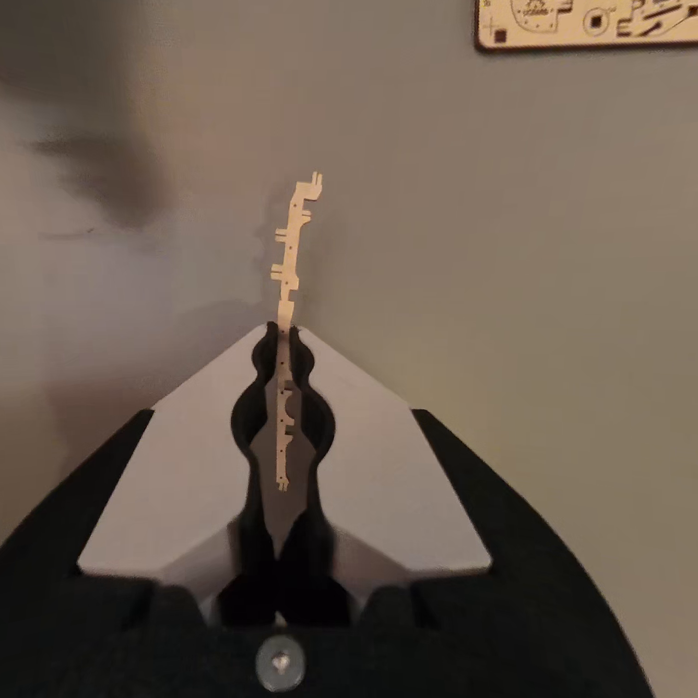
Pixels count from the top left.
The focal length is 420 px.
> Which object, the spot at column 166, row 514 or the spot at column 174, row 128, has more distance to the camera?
the spot at column 174, row 128
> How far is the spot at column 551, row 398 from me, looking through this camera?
18.8 cm
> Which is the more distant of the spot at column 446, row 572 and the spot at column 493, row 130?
the spot at column 493, row 130
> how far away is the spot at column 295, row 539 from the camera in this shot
17.3 cm
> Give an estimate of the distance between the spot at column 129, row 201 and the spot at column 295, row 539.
15.3 cm
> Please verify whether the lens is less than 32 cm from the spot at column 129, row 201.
yes
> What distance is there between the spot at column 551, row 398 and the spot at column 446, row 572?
14.1 cm
